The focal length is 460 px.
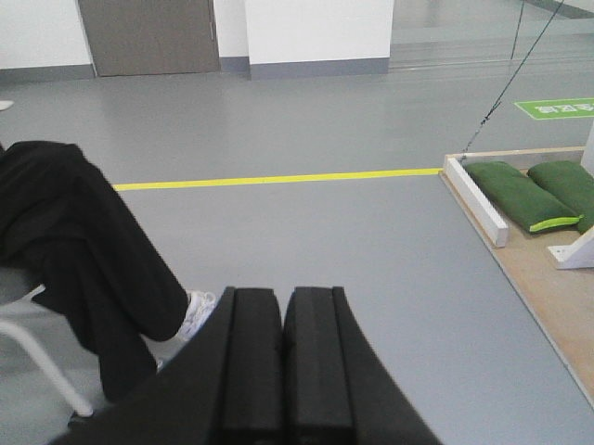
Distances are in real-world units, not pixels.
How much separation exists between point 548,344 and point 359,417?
134.1cm

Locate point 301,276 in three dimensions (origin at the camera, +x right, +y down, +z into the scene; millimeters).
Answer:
(54, 243, 1480)

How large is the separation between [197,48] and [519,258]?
2764 mm

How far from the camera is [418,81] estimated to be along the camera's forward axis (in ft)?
10.032

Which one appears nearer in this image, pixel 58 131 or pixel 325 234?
pixel 325 234

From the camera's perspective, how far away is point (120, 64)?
3527mm

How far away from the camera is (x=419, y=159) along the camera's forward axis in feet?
6.970

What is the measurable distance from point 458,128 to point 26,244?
84.24 inches

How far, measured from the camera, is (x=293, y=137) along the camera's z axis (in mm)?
2414

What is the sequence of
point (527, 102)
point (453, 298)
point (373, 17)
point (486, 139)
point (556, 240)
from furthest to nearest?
point (373, 17) → point (527, 102) → point (486, 139) → point (556, 240) → point (453, 298)

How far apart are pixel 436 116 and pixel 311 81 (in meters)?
0.994

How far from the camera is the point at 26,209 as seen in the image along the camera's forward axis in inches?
32.09

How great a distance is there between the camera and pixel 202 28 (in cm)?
336.8

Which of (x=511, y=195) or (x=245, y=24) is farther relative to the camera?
(x=245, y=24)

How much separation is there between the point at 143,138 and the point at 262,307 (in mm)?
2545

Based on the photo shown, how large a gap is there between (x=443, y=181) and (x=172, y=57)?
7.873 ft

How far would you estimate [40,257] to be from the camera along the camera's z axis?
0.815m

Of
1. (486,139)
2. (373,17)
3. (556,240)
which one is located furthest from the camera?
(373,17)

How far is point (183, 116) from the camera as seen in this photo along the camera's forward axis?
2785 mm

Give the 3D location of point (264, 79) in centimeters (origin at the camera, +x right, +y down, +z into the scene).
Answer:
(-14.0, -88.3, 330.6)

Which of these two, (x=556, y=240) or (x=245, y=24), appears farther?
(x=245, y=24)

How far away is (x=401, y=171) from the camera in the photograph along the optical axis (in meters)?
2.044

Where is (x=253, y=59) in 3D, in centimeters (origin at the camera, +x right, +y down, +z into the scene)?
(-21.5, -99.9, 323.2)
